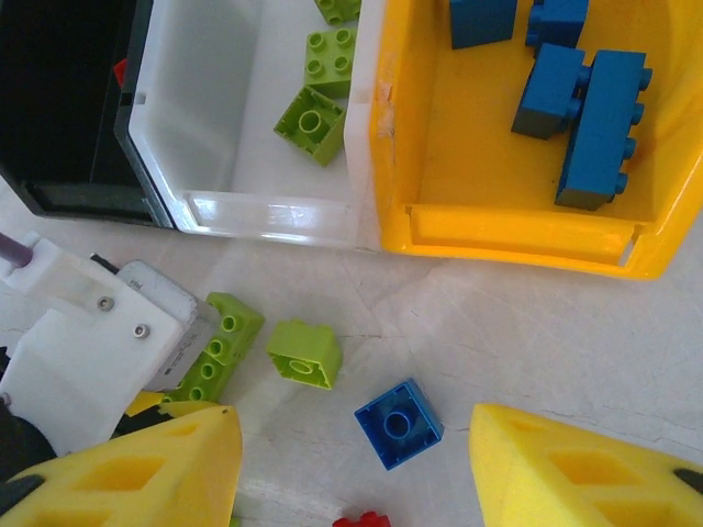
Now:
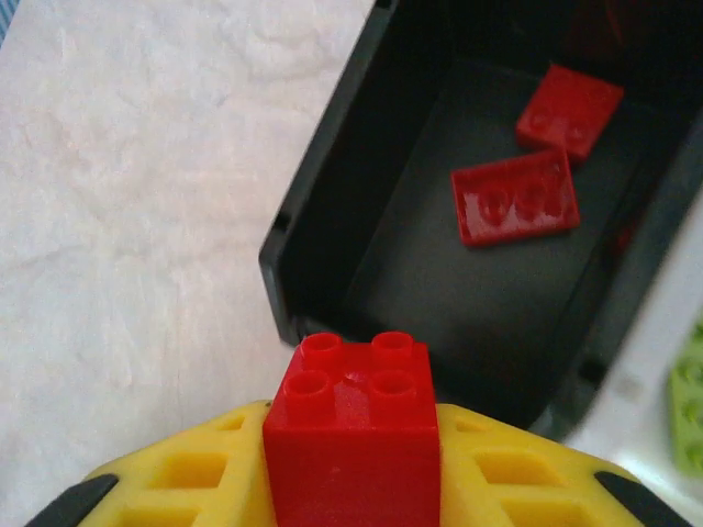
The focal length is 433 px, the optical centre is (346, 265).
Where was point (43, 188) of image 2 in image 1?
out of view
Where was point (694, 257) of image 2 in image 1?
[156, 23]
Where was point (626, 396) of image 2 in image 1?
[141, 104]
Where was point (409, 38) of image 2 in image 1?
out of view
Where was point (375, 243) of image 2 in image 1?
[100, 141]
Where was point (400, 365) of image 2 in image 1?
on the gripper
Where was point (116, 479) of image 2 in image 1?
on the gripper
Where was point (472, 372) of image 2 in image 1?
hidden
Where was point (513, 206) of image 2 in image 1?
hidden
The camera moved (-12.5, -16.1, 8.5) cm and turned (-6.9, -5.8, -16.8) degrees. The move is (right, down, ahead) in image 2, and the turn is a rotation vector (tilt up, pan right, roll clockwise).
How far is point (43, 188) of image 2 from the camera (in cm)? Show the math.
Same point in image 1: out of view, so can't triangulate
Depth by eye ≈ 33.8 cm
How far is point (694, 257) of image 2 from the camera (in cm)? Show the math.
Same point in image 1: (156, 23)
Lens distortion: small
Without the rotation = (156, 23) rotated by (6.9, 5.8, 16.8) degrees = (281, -83)
Disparity in x = 281 - 694 = -413 px
Pixels from centre = 281 - 346 = -65 px
Depth = (focal length × move right - pixels from centre × move ahead) / disparity = (433 × (-12.5) - (-65) × 8.5) / (-413) = (-5412.5 - (-552.5)) / (-413) = -4860 / (-413) = 11.8 cm
